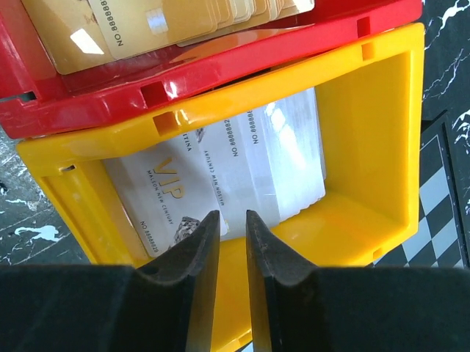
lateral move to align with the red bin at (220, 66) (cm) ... 0.4 left
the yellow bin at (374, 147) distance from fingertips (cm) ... 9.0
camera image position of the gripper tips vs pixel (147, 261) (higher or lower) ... higher
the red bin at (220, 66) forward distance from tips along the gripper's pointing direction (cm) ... 1.2
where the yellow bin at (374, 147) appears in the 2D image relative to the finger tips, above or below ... above
